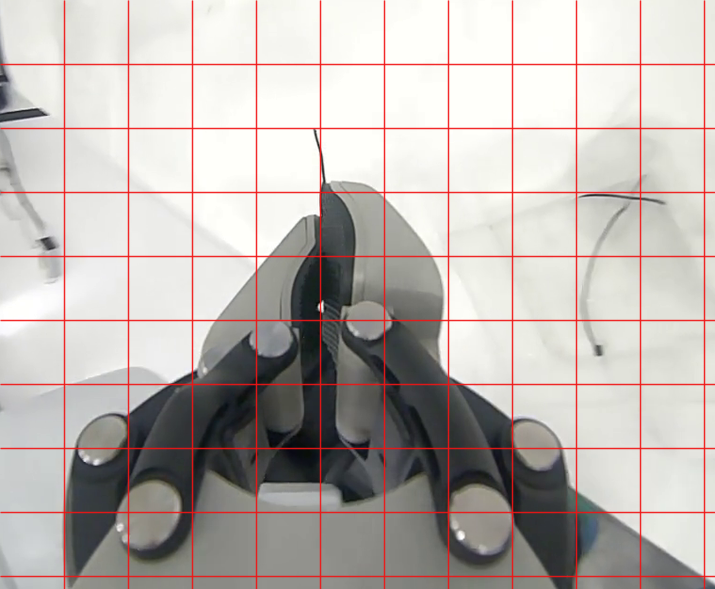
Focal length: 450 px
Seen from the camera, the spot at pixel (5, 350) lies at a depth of 3.431 meters.
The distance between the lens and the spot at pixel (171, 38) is 0.326 meters.
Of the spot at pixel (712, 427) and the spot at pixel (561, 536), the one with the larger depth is the spot at pixel (712, 427).
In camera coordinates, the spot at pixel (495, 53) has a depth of 0.202 meters.
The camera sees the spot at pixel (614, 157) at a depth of 0.197 meters.
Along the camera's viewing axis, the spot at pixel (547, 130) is 0.206 meters out.
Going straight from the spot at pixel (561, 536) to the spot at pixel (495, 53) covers 0.203 meters.
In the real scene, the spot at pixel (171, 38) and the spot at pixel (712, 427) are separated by 0.421 meters, point to point.
